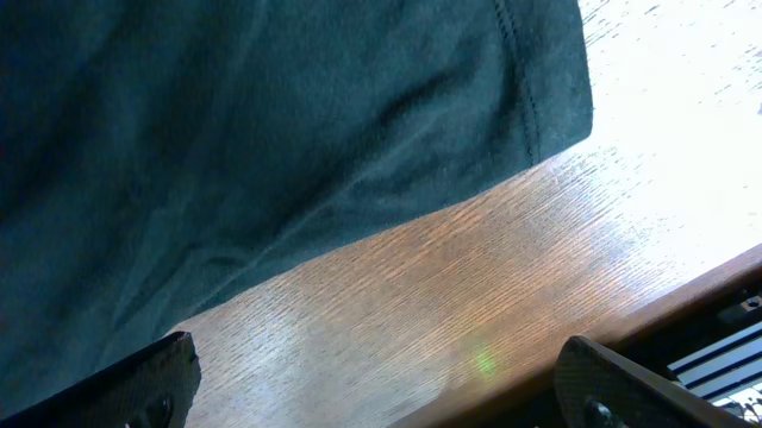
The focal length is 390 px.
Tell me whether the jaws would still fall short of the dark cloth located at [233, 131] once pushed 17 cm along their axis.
no
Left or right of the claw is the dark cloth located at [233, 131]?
Left, as far as I can tell.
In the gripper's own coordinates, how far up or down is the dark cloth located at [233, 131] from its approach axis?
Move 3.9 cm up.
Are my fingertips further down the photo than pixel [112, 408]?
No.
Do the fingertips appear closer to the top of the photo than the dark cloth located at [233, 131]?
No.
